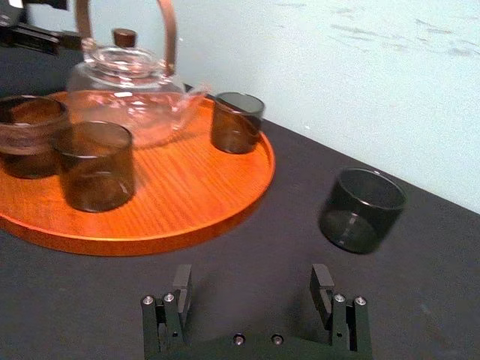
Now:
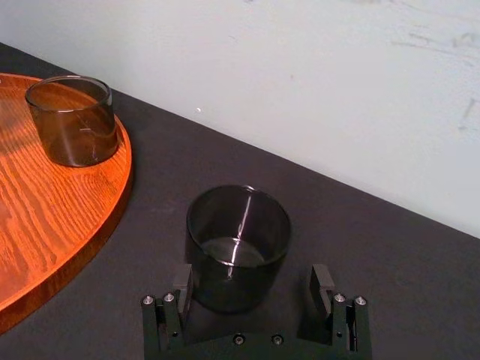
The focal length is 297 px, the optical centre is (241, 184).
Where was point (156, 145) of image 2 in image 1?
[278, 147]
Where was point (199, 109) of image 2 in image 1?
[307, 127]
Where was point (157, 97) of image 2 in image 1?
[273, 115]
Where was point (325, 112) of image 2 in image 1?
[417, 131]
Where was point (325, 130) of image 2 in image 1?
[416, 146]
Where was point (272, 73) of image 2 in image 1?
[376, 101]
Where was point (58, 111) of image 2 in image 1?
[231, 111]
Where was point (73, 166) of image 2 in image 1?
[229, 152]
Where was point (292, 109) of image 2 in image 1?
[389, 129]
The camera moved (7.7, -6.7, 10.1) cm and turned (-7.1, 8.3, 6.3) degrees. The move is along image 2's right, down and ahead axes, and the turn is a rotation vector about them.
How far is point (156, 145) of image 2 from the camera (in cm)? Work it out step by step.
In image 1: (278, 147)
Lens distortion: small
Corrected for the turn = (278, 147) rotated by (7.1, -8.3, -6.3) degrees = (229, 108)
Disparity in x = 229 - 156 = 73 px
Pixels from centre = 229 - 241 = -12 px
Depth = (focal length * move right - pixels from centre * move ahead) / disparity = (297 * 7.7 - (-12) * 10.1) / 73 = (2286.9 - (-121.2)) / 73 = 2408.1 / 73 = 33.0 cm
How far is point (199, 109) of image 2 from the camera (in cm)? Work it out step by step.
In image 1: (307, 127)
Lens distortion: small
Corrected for the turn = (307, 127) rotated by (7.1, -8.3, -6.3) degrees = (256, 85)
Disparity in x = 256 - 199 = 57 px
Pixels from centre = 256 - 241 = 15 px
Depth = (focal length * move right - pixels from centre * move ahead) / disparity = (297 * 7.7 - 15 * 10.1) / 57 = (2286.9 - 151.5) / 57 = 2135.4 / 57 = 37.5 cm
